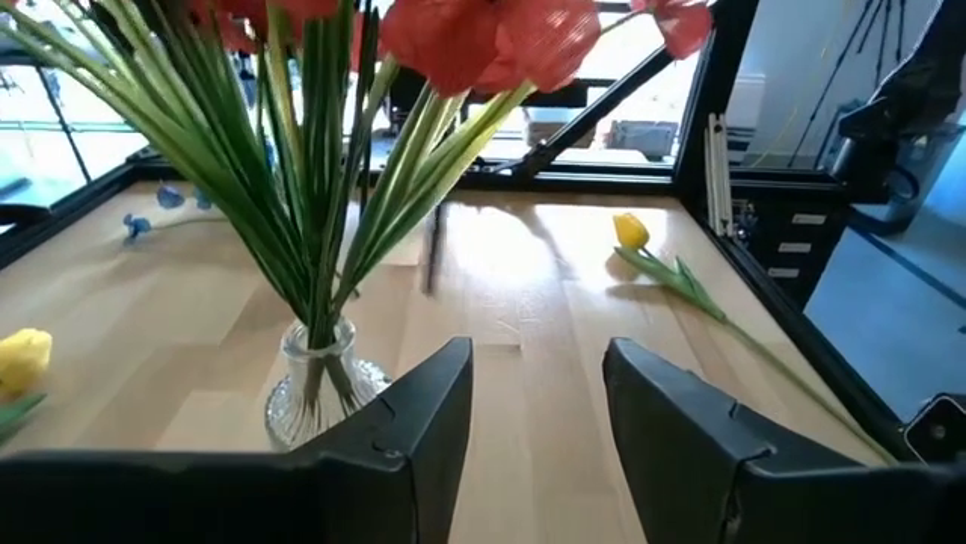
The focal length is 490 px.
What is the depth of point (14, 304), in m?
0.404
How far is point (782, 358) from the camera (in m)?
0.396
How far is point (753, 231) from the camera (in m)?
0.683
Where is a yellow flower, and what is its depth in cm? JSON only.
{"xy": [24, 346], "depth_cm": 32.5}
